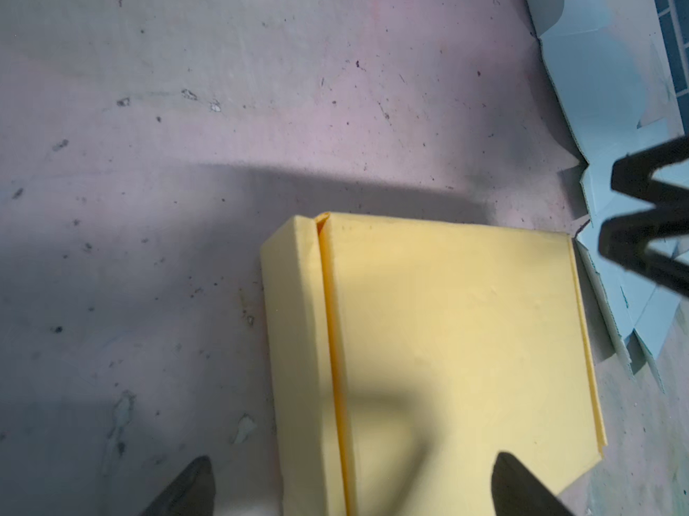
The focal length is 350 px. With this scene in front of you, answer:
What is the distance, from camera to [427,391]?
0.110 meters

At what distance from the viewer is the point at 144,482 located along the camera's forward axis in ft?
0.339

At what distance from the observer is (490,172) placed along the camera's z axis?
0.224 meters

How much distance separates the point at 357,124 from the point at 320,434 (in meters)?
0.129

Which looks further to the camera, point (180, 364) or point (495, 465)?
point (180, 364)

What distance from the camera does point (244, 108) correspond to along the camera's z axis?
0.140m

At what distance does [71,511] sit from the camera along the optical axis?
9.4cm

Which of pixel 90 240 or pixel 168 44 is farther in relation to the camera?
pixel 168 44

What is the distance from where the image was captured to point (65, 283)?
10.2 cm

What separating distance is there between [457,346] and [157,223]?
0.108 metres

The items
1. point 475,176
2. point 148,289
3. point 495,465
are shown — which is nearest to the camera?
point 495,465

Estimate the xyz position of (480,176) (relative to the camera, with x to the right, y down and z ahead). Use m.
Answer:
(0.084, -0.046, 0.217)

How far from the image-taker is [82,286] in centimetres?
10.4

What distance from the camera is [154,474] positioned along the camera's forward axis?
105 millimetres

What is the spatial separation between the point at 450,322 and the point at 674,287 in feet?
0.287

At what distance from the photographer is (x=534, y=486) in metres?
0.076

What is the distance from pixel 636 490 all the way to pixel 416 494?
0.293m

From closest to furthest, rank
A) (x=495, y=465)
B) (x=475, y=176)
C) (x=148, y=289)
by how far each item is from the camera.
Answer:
(x=495, y=465), (x=148, y=289), (x=475, y=176)

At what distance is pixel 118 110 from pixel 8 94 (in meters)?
0.026

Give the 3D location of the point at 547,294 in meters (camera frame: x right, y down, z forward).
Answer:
(0.094, 0.016, 0.160)

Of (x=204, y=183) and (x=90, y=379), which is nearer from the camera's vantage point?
(x=90, y=379)

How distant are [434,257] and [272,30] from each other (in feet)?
0.373

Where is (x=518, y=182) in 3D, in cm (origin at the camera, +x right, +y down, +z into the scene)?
(11.9, -4.7, 24.0)
